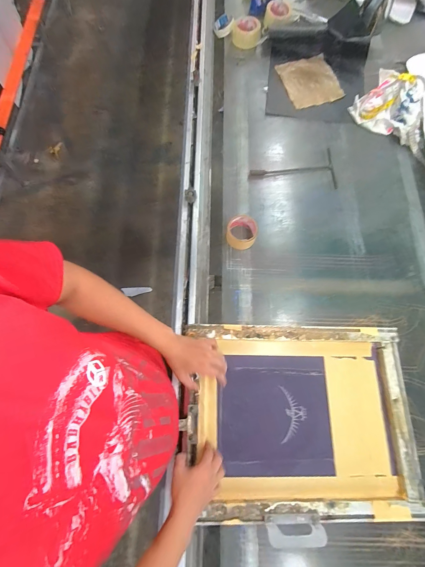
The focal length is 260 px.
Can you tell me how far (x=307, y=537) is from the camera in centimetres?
50.2

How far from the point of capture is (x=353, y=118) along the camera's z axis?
36.16 inches

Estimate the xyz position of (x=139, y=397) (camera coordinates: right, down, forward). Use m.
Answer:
(-0.101, 0.156, 0.344)

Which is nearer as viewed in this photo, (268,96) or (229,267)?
(229,267)

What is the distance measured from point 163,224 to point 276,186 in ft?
3.101

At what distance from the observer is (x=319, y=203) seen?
82.3 cm

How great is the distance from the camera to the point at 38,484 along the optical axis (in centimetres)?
19.4

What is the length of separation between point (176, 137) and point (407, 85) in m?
1.328

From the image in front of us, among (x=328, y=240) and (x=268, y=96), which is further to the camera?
(x=268, y=96)

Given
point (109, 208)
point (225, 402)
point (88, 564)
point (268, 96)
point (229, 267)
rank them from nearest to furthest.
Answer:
point (88, 564), point (225, 402), point (229, 267), point (268, 96), point (109, 208)

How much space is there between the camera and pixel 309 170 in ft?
2.806

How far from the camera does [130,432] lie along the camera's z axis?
313 mm

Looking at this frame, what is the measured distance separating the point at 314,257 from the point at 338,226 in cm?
12.7

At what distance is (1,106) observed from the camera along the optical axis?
4.286ft

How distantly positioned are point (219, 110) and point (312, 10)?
31.63 inches

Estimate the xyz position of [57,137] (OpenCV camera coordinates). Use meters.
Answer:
(-1.169, -1.092, 1.945)

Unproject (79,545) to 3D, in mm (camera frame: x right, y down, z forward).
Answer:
(-114, 226, 210)

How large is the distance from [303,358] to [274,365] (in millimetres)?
78

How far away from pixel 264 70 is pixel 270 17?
0.708ft

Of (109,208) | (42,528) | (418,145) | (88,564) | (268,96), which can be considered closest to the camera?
(42,528)

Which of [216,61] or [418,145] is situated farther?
[216,61]

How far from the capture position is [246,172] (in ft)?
2.818

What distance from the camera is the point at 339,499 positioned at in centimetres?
56.3
